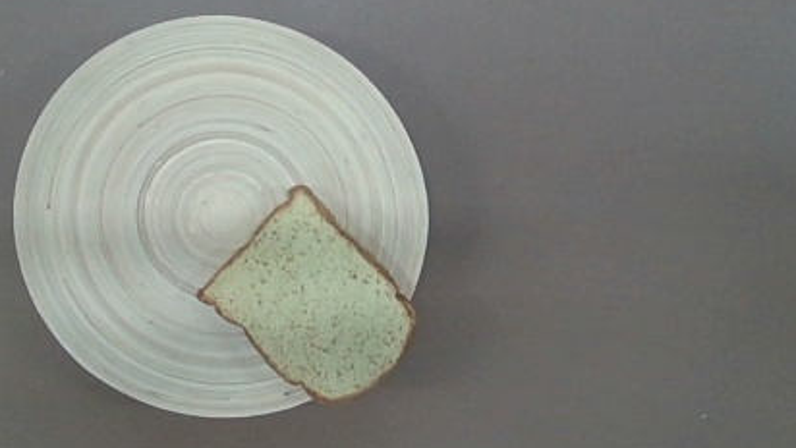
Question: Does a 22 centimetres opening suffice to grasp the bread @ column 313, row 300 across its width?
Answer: Yes

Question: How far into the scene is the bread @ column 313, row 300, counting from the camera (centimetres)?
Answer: 55.2 centimetres

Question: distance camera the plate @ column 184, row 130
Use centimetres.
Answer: 55.7 centimetres

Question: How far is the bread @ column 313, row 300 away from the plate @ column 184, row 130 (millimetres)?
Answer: 158 millimetres

